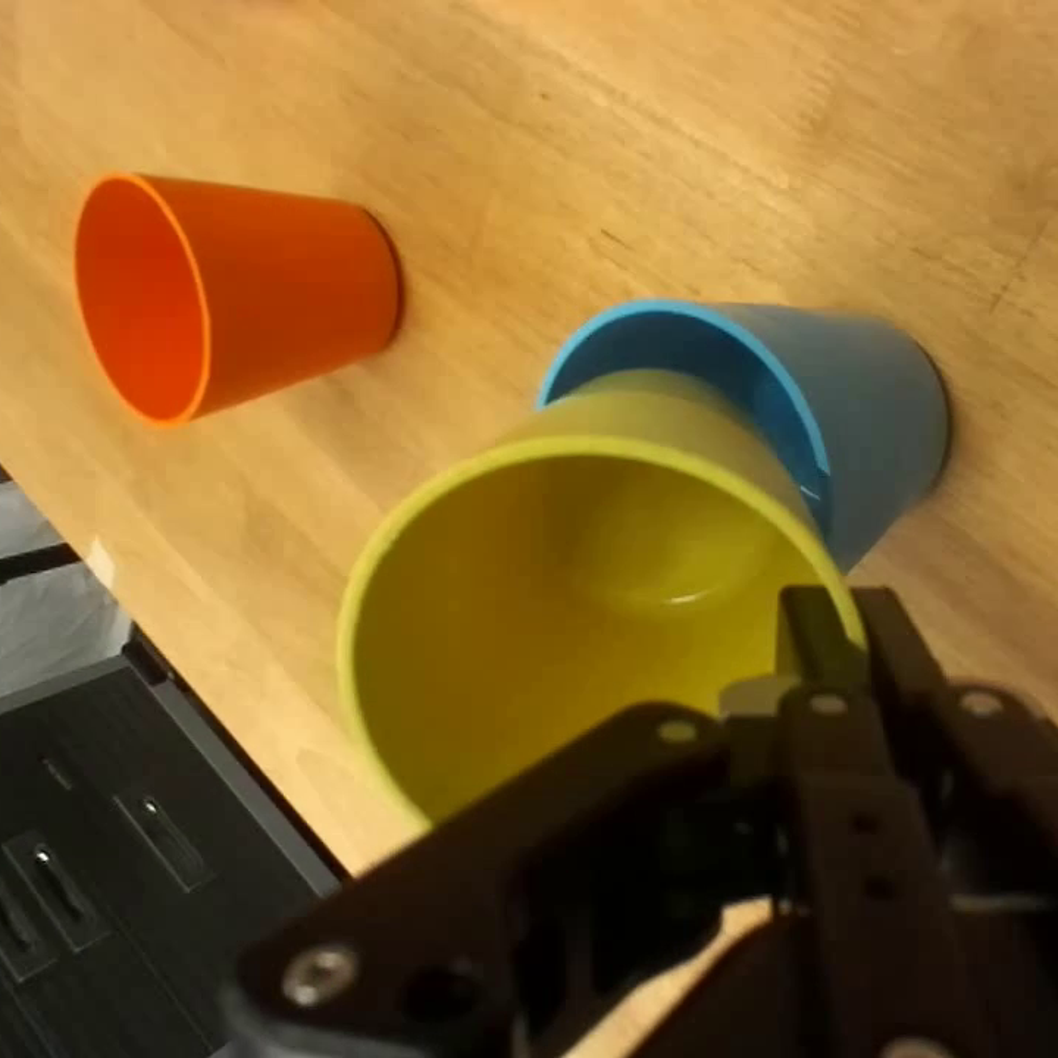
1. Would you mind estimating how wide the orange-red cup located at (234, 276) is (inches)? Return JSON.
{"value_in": 2.6}
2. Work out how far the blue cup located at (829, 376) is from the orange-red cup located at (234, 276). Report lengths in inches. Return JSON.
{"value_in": 7.8}
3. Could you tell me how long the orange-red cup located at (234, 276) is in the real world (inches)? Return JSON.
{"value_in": 4.0}
